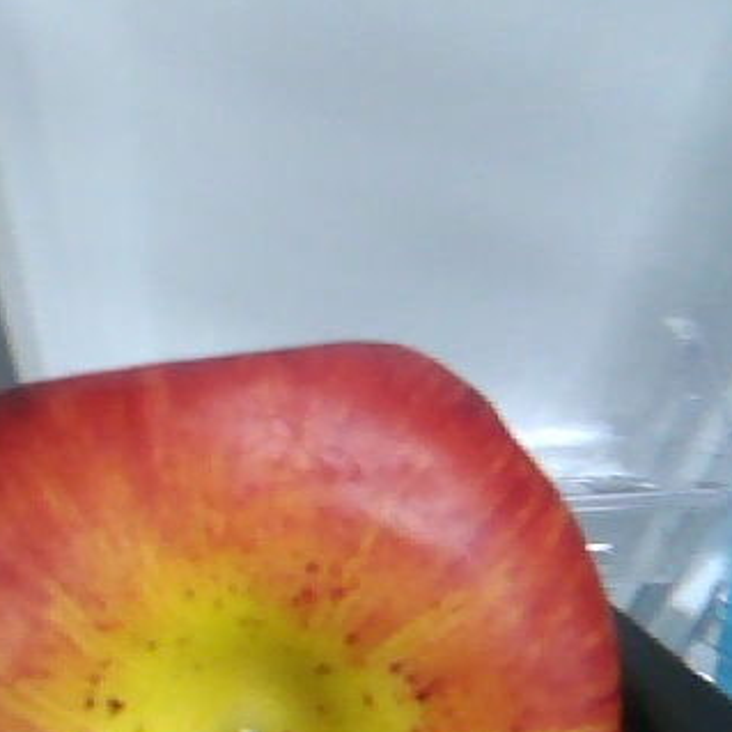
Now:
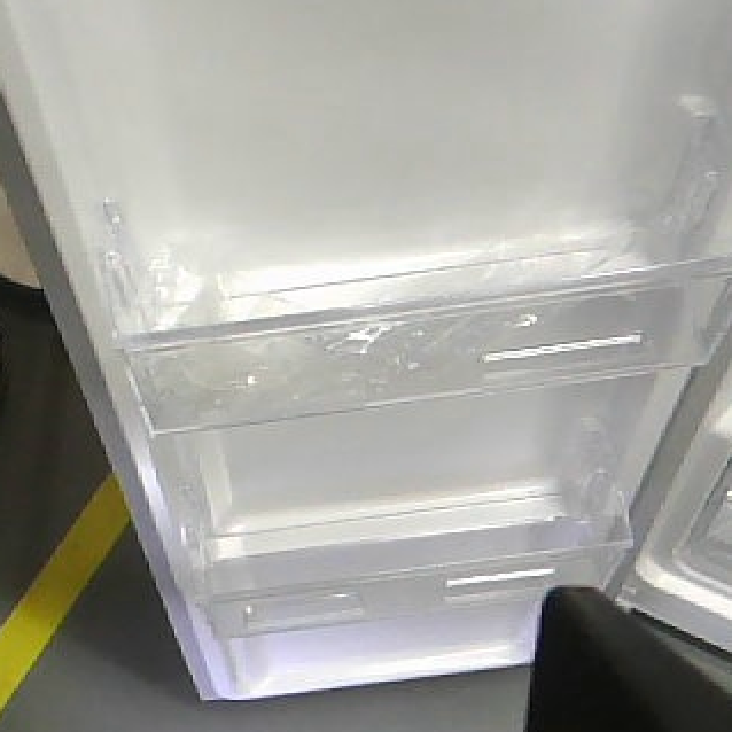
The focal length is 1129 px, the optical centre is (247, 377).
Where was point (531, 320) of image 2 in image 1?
hidden
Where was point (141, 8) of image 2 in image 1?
[142, 201]
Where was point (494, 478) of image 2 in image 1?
hidden
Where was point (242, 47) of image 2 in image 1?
[239, 242]
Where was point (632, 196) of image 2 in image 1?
[611, 401]
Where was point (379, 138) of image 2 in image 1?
[367, 332]
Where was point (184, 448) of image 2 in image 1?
hidden
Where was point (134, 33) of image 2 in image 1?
[133, 223]
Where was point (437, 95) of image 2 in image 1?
[427, 297]
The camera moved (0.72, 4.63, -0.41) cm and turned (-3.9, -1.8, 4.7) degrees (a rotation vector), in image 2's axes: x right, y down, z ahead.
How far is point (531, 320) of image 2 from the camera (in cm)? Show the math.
In image 1: hidden, so can't triangulate
Depth: about 48.8 cm
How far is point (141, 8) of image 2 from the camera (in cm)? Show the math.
In image 1: (142, 201)
Lens distortion: small
With the camera's turn undone = (142, 201) rotated by (3.9, 1.8, -4.7) degrees = (159, 130)
Disparity in y = 130 - 8 = 122 px
Pixels from centre = 130 - 377 = -247 px
Depth = (focal length * move down - pixels from centre * move ahead) / disparity = (1129 * 4.63 - (-247) * (-0.41)) / 122 = (5227.27 - 101.27) / 122 = 5126 / 122 = 42.0 cm
